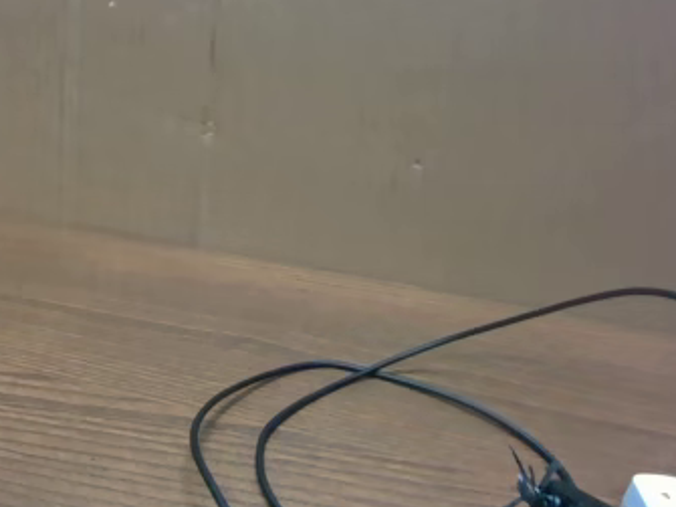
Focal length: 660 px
Query: Camera-to-surface at (604,293) range?
A. 65 centimeters
B. 34 centimeters
Result: A
Query: I'd like the distance from the camera to the surface at (218,77).
A. 21 centimeters
B. 60 centimeters
C. 100 centimeters
D. 36 centimeters
Result: B
Query: Guess how far the surface at (666,407) is from the lens.
A. 11 centimeters
B. 5 centimeters
C. 24 centimeters
D. 52 centimeters
Result: D
Query: How much depth separates the surface at (176,362) from the surface at (210,136)?
A. 3 centimeters
B. 7 centimeters
C. 16 centimeters
D. 2 centimeters
Result: C
Query: Now find how far the surface at (666,407) is from the surface at (176,362).
A. 75 centimeters
B. 17 centimeters
C. 8 centimeters
D. 36 centimeters
Result: D
